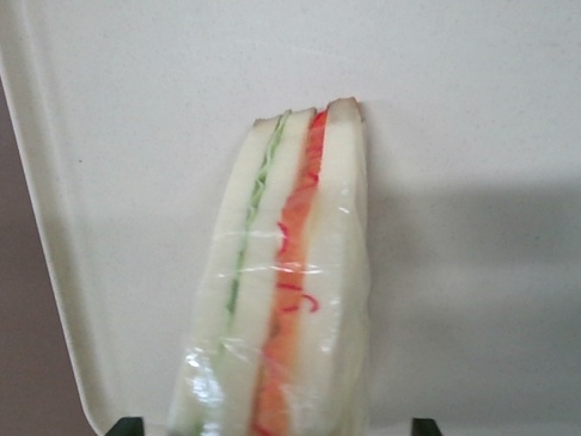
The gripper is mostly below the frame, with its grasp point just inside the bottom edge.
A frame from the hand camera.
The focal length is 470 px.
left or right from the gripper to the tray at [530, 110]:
right
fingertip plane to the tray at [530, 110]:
0.025 m
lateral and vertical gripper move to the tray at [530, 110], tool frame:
0.091 m right and 0.111 m up
